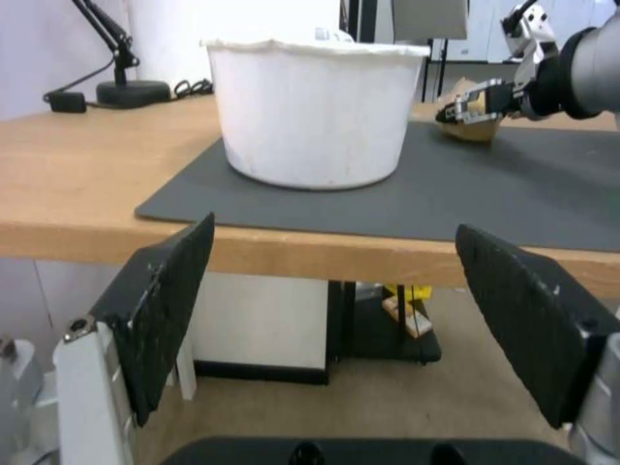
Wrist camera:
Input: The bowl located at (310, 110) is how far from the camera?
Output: 0.266 m
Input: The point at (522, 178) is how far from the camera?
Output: 0.360 m
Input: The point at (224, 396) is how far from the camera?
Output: 1.100 m
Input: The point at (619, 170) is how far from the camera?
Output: 0.392 m
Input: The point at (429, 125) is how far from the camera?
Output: 0.572 m
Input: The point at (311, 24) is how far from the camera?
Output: 0.803 m
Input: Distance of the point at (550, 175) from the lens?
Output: 0.371 m
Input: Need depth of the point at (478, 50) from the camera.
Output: 2.680 m
